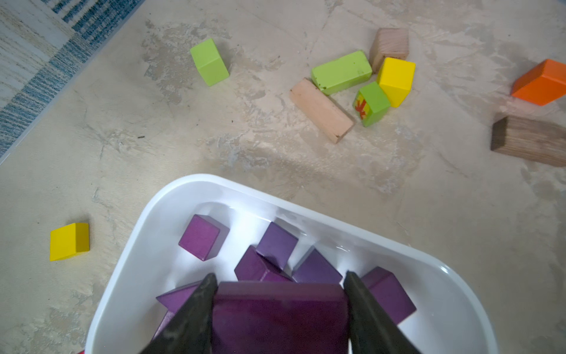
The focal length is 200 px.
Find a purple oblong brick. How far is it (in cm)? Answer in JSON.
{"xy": [278, 242], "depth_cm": 18.4}
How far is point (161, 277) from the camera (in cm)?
19.4
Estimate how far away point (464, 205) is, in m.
0.19
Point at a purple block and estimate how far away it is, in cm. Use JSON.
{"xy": [268, 317], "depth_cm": 8.3}
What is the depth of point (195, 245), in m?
0.18
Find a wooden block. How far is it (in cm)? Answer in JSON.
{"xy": [329, 118], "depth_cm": 21.0}
